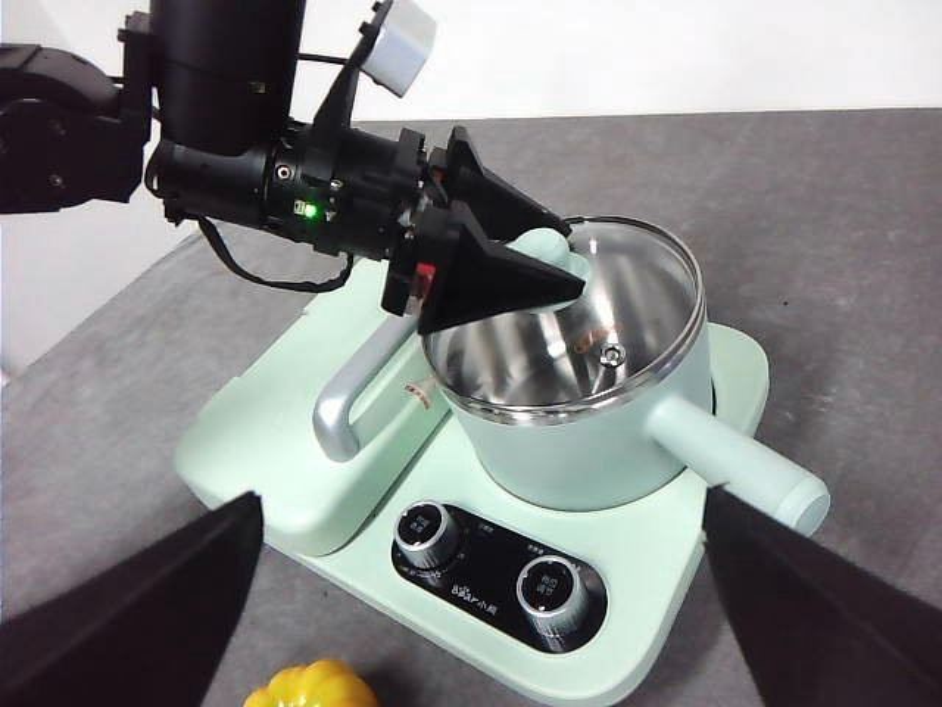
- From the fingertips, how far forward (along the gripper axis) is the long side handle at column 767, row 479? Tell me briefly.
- Roughly 0.137m ahead of the tips.
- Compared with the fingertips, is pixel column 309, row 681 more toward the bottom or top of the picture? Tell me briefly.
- Pixel column 309, row 681 is nearer the bottom of the picture than the fingertips.
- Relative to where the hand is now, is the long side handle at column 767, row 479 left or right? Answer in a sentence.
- I'd say right.
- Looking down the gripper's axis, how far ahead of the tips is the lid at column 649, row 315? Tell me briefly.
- 0.248m more.
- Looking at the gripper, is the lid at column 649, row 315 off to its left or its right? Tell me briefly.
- Should be right.
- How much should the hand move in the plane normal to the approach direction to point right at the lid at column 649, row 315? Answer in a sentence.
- Go 0.093m to the right and 0.043m down.
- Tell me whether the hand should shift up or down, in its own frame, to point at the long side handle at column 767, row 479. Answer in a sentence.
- Go down.
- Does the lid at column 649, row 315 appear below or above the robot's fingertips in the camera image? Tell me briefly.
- In the camera image, the lid at column 649, row 315 is above the robot's fingertips.
